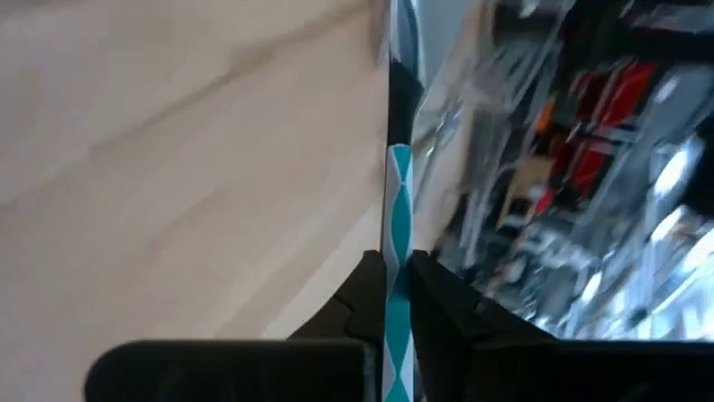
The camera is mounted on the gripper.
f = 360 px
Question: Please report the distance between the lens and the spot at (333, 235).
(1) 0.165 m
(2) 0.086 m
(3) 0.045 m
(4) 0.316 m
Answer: 4

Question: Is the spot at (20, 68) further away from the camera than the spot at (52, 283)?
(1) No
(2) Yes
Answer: 1

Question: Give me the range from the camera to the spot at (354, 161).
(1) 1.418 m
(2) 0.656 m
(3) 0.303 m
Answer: 3

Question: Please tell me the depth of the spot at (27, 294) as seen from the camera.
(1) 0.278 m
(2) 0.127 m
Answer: 2

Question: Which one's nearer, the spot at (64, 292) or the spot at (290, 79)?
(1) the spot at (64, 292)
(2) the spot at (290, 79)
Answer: 1

